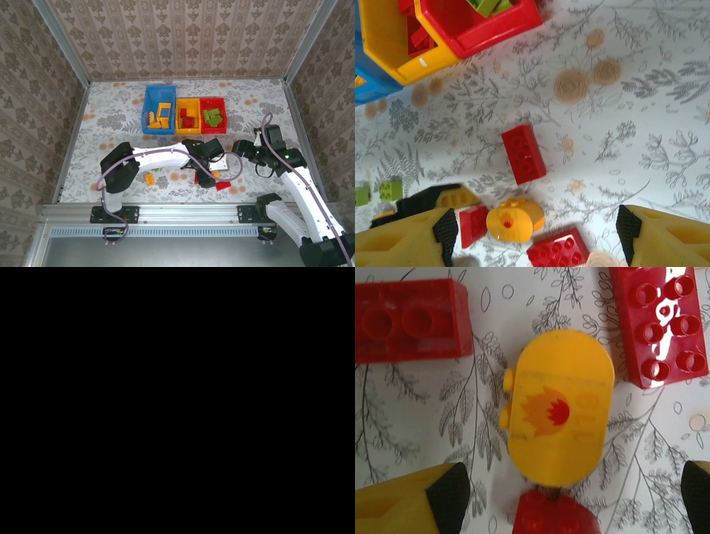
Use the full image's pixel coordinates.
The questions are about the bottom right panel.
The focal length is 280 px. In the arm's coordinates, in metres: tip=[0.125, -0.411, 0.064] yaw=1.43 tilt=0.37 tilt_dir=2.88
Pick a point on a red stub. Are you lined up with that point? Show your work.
Red stub: at (555, 523)
Spot straight below the gripper: (572, 457)
Gap right in the picture ~ -0.008 m
Gap up in the picture ~ -0.034 m
Picture right, in the arm's axes = (cos(yaw), sin(yaw)) = (cos(1.43), sin(1.43)) = (0.140, 0.990)
Picture up, in the arm's axes = (-sin(yaw), cos(yaw)) = (-0.990, 0.140)
Move = gap right * picture right + gap up * picture up = -0.008 * (0.140, 0.990) + (-0.034) * (-0.990, 0.140) = (0.033, -0.013) m
New position = tip + move = (0.125, -0.411) + (0.033, -0.013) = (0.158, -0.424) m
Distance to move = sqrt(0.033**2 + (-0.013)**2) = 0.035 m
Lined up (within 0.02 m)? 0.035 >= 0.02, so no
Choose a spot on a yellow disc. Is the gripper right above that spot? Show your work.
Yellow disc: at (558, 406)
Spot straight below the gripper: (572, 457)
Gap right in the picture ~ -0.005 m
Gap up in the picture ~ 0.022 m
Picture right, in the arm's axes = (cos(yaw), sin(yaw)) = (cos(1.43), sin(1.43)) = (0.140, 0.990)
Picture up, in the arm's axes = (-sin(yaw), cos(yaw)) = (-0.990, 0.140)
Move = gap right * picture right + gap up * picture up = -0.005 * (0.140, 0.990) + 0.022 * (-0.990, 0.140) = (-0.022, -0.002) m
New position = tip + move = (0.125, -0.411) + (-0.022, -0.002) = (0.103, -0.413) m
Distance to move = sqrt((-0.022)**2 + (-0.002)**2) = 0.022 m
Lined up (within 0.02 m)? 0.022 >= 0.02, so no
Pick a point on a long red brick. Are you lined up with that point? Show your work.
Long red brick: at (401, 321)
Spot straight below the gripper: (572, 457)
Gap right in the picture ~ -0.068 m
Gap up in the picture ~ 0.056 m
Picture right, in the arm's axes = (cos(yaw), sin(yaw)) = (cos(1.43), sin(1.43)) = (0.140, 0.990)
Picture up, in the arm's axes = (-sin(yaw), cos(yaw)) = (-0.990, 0.140)
Move = gap right * picture right + gap up * picture up = -0.068 * (0.140, 0.990) + 0.056 * (-0.990, 0.140) = (-0.065, -0.059) m
New position = tip + move = (0.125, -0.411) + (-0.065, -0.059) = (0.060, -0.470) m
Distance to move = sqrt((-0.065)**2 + (-0.059)**2) = 0.088 m
Lined up (within 0.02 m)? 0.088 >= 0.02, so no
